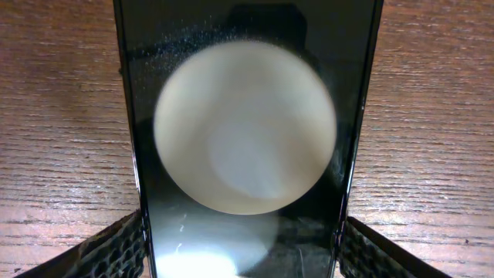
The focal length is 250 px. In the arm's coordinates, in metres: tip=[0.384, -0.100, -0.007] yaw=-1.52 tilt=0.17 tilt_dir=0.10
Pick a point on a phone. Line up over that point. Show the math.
Phone: pixel (210, 242)
Spot straight below the gripper: (245, 228)
Error right in the image ≈ -0.013 m
Error up in the image ≈ -0.006 m
Image right, in the arm's axes = (cos(yaw), sin(yaw)) = (cos(-1.52), sin(-1.52)) = (0.051, -0.999)
Image up, in the arm's axes = (-sin(yaw), cos(yaw)) = (0.999, 0.051)
Move = error right * image right + error up * image up = -0.013 * (0.051, -0.999) + (-0.006) * (0.999, 0.051) = (-0.007, 0.013) m
Goal = tip + move = (0.384, -0.100) + (-0.007, 0.013) = (0.377, -0.087) m
Length of the move = sqrt((-0.007)^2 + 0.013^2) = 0.015 m
Lined up before moving (within 0.02 m)? 0.015 < 0.02, so yes
